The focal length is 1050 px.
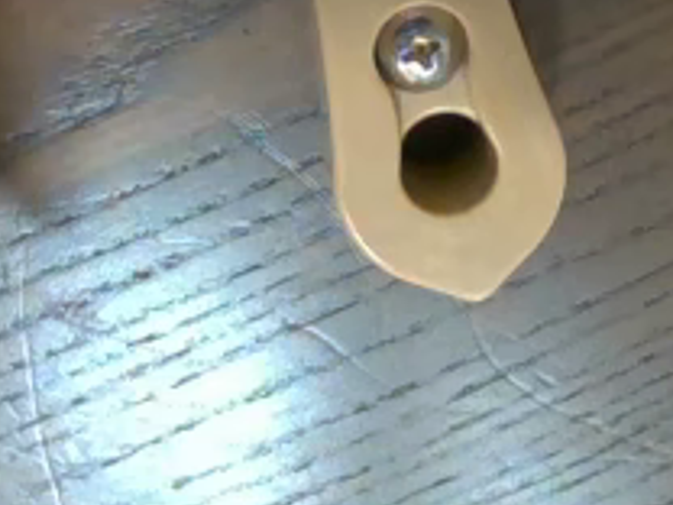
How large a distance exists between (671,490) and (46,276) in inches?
3.58

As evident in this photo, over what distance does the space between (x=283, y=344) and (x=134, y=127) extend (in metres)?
0.034

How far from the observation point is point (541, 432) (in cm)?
14.4

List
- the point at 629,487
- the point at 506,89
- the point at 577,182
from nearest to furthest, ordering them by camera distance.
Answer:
the point at 506,89 → the point at 577,182 → the point at 629,487

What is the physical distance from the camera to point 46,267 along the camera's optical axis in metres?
0.129

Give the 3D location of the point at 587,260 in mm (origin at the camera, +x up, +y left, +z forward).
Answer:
(-1, -32, 132)

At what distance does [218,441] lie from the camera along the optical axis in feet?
0.466

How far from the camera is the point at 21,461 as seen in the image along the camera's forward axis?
142 millimetres

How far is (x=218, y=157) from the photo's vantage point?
0.124m

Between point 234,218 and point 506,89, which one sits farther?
point 234,218

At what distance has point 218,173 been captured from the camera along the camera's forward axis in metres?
0.125

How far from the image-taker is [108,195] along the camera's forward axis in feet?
0.412

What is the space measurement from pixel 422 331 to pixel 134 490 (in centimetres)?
4.4

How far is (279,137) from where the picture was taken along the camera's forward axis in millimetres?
123

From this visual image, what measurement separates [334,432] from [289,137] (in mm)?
42

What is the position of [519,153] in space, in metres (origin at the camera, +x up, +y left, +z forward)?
(0.010, -0.020, 0.109)

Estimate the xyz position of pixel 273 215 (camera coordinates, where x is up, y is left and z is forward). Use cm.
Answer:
(0.5, 0.7, 12.7)

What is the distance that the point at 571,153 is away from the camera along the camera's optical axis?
125mm

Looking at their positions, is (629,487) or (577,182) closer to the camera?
(577,182)

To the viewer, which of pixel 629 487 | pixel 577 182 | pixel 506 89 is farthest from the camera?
pixel 629 487

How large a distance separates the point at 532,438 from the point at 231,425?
0.041 meters

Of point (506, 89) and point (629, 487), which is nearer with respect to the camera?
point (506, 89)
